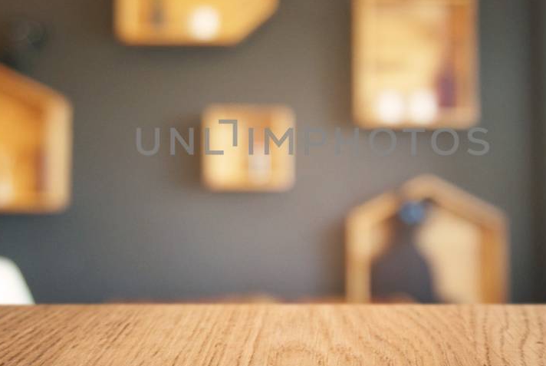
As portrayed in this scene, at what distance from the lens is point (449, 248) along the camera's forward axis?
3552 millimetres

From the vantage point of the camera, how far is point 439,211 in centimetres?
356

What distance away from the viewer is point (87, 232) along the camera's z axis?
3.58m

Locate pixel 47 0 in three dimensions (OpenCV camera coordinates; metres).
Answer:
(-1.22, -1.00, 3.56)

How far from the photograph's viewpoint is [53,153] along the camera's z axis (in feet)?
11.2

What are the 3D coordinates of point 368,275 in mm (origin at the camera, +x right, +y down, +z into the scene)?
(520, 494, 3531)

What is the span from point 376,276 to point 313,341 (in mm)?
3233

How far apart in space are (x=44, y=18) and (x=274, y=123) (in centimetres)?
138

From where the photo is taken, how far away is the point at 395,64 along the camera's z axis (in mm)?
3569

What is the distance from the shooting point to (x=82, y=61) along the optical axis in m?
3.57

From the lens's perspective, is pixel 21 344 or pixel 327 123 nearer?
pixel 21 344

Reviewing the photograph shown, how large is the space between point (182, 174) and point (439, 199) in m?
1.41

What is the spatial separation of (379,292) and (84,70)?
200 cm

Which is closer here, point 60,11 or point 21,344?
point 21,344

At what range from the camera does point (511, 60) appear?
141 inches

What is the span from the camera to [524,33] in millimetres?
3573

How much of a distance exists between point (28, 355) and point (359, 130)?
3.28 meters

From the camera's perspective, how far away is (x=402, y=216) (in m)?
3.49

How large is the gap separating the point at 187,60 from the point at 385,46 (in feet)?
3.60

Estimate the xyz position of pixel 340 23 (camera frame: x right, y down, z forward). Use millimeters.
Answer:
(380, -889, 3549)
